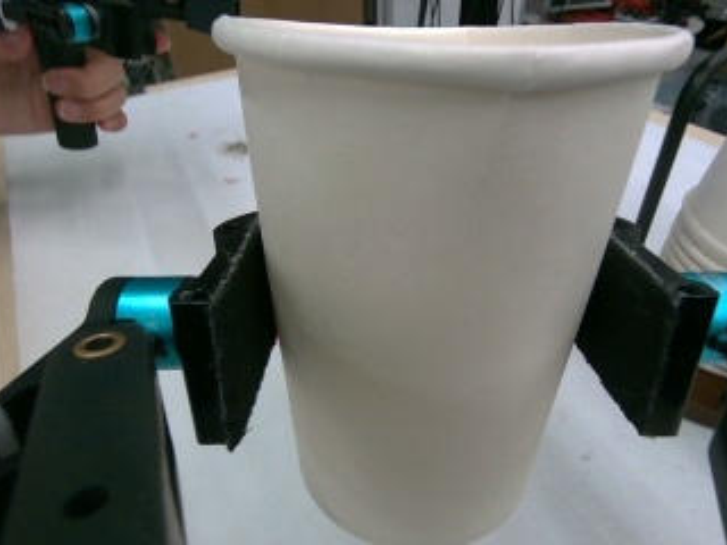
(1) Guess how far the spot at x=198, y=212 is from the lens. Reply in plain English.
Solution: From where the picture was taken, the spot at x=198, y=212 is about 34.5 centimetres away.
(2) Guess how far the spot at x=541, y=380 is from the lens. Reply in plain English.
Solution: From where the picture was taken, the spot at x=541, y=380 is about 7.7 centimetres away.
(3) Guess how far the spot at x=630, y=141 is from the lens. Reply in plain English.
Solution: From where the picture was taken, the spot at x=630, y=141 is about 6.0 centimetres away.
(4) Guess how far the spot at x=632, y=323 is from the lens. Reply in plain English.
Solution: From where the picture was taken, the spot at x=632, y=323 is about 7.3 centimetres away.
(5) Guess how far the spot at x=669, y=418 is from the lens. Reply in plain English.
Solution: From where the picture was taken, the spot at x=669, y=418 is about 7.0 centimetres away.
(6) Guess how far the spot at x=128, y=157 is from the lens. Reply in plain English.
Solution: From where the picture was taken, the spot at x=128, y=157 is about 41.4 centimetres away.
